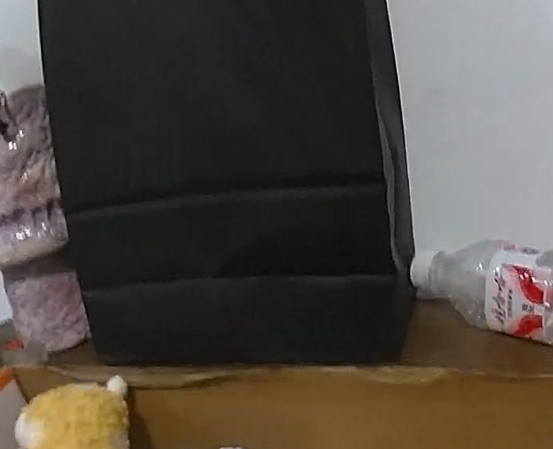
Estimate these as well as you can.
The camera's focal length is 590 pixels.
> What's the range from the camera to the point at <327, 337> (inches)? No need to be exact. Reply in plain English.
From where the picture was taken, the point at <327, 337> is about 16 in away.
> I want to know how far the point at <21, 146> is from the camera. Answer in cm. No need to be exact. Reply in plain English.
The camera is separated from the point at <21, 146> by 46 cm.
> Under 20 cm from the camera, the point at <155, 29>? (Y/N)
N
